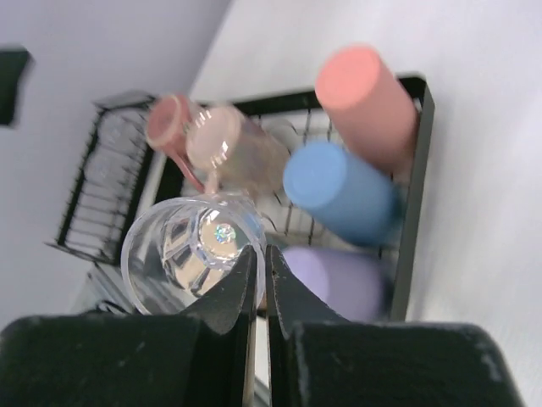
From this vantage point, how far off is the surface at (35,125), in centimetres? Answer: 57.4cm
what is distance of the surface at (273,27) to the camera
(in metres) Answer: 0.592m
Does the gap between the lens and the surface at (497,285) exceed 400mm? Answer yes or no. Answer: no
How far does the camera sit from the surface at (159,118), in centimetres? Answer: 46.8cm
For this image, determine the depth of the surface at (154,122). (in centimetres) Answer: 47.2cm
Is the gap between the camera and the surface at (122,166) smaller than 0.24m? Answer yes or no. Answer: no
